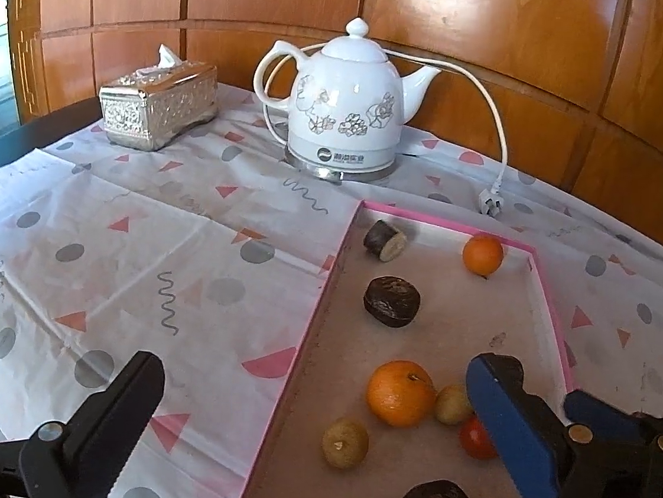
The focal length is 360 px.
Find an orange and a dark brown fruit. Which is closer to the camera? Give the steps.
Orange: pixel (400, 393), depth ≈ 18.4 cm
Dark brown fruit: pixel (391, 300), depth ≈ 25.4 cm
Depths: 18.4 < 25.4
Closer to the camera: orange
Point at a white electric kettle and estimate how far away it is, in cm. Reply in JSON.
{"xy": [348, 105], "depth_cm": 39.0}
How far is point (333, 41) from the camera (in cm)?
39.6
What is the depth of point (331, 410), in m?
0.204
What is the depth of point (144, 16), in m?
0.638
